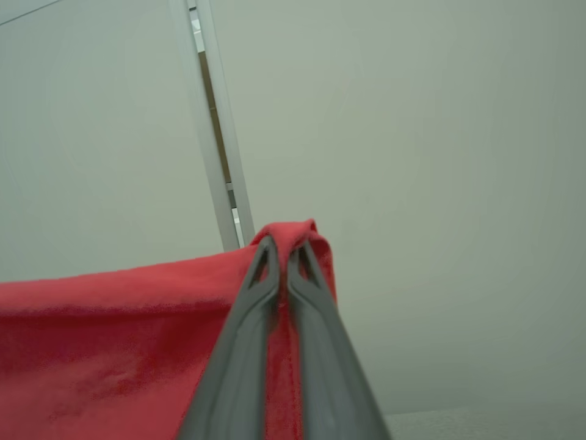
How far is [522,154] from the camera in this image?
63.8 centimetres

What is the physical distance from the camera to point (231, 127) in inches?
26.56

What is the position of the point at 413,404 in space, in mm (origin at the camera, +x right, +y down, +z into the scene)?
(290, 445, 736)

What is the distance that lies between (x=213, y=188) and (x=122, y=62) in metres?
0.356

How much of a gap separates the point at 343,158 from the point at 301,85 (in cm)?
18.3

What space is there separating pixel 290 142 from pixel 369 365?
1.834ft

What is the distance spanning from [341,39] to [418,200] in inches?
14.91

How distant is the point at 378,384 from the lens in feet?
2.411

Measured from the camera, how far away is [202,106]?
0.664 meters

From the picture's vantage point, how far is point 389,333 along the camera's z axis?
719 millimetres

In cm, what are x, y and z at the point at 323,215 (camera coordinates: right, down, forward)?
(6.8, -1.1, 68.8)

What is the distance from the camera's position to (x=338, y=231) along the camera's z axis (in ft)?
2.274

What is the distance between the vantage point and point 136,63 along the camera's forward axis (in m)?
0.655

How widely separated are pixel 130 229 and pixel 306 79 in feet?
1.809

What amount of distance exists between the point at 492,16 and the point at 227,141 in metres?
0.597

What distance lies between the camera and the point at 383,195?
2.209 feet

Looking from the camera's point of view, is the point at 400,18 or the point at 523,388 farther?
the point at 523,388

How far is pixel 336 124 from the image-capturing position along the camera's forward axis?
0.658 metres

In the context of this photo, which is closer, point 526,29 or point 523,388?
point 526,29

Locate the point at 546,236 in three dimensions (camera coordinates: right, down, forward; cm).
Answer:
(53.9, 3.4, 65.8)

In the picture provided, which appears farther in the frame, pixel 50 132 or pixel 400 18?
pixel 50 132
